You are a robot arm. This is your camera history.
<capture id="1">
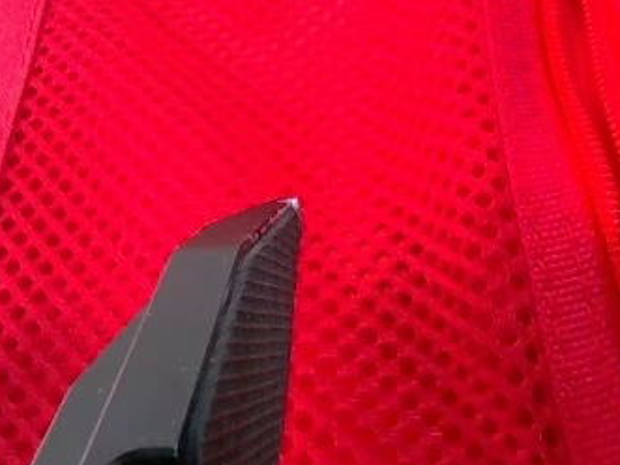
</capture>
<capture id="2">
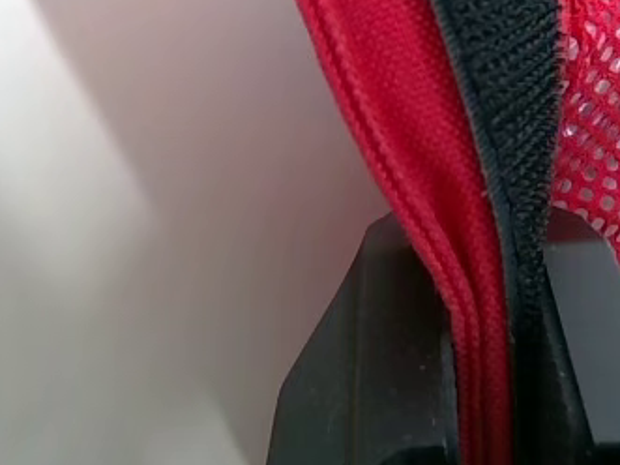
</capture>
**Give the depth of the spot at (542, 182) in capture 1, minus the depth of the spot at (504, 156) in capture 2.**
1.9 inches

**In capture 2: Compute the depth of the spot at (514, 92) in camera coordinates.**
Around 2.6 inches

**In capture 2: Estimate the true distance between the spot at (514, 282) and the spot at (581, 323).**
Around 0.3 inches

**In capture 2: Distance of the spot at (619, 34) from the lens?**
Around 4.4 inches

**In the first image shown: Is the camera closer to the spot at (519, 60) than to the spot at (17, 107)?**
Yep

